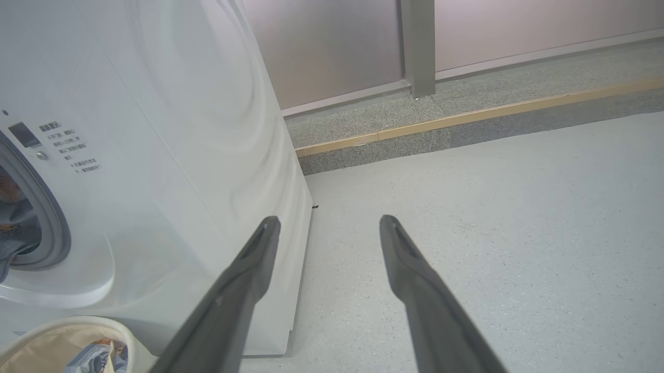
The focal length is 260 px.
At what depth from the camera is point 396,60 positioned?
1.109 meters

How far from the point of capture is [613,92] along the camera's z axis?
753mm

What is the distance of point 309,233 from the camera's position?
725mm

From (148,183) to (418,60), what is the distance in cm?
100.6

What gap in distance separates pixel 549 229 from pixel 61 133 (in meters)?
0.797

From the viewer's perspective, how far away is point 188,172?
0.289 metres

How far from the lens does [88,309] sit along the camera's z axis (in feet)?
1.244

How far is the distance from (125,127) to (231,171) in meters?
0.163

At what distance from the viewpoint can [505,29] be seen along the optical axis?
3.215 ft

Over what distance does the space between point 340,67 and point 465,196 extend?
0.776 meters

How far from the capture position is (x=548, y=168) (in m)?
0.699

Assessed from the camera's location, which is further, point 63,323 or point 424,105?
point 424,105

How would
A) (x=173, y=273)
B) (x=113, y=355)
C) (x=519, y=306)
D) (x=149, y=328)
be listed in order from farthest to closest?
(x=519, y=306)
(x=149, y=328)
(x=113, y=355)
(x=173, y=273)

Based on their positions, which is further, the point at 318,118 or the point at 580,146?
the point at 318,118

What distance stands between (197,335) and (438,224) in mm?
657

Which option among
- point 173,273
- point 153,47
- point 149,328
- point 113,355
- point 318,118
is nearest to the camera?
point 153,47

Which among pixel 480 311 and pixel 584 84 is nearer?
pixel 480 311

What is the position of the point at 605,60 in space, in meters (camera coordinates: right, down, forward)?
(1.036, -0.467, 0.894)

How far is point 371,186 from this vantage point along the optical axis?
32.82 inches

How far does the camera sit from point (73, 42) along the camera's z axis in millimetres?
183

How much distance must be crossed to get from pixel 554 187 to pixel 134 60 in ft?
2.863

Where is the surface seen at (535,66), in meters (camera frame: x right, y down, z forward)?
(0.834, -0.480, 1.002)

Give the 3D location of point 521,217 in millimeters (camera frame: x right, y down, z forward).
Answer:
(452, 78, 591)
